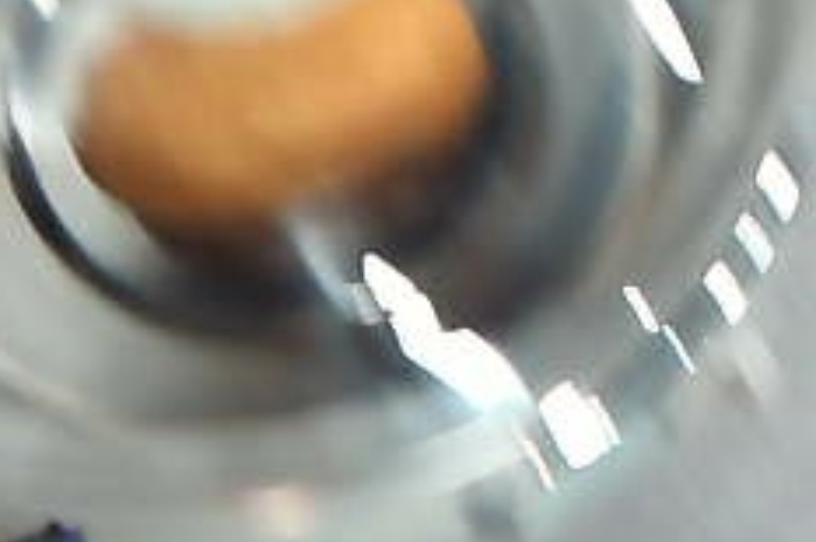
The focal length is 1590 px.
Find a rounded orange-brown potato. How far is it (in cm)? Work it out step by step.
Location: (285, 89)
Edges: (86, 164), (482, 48)
Span in the image = sqrt((482 - 86)^2 + (164 - 48)^2) = 413 px
Real span: about 9.9 cm
Depth = focal length * real span / span in the image = 1590 * 9.9 / 413 = 38.1 cm
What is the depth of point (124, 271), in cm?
41.0
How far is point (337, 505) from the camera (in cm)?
29.6
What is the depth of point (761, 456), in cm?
43.7
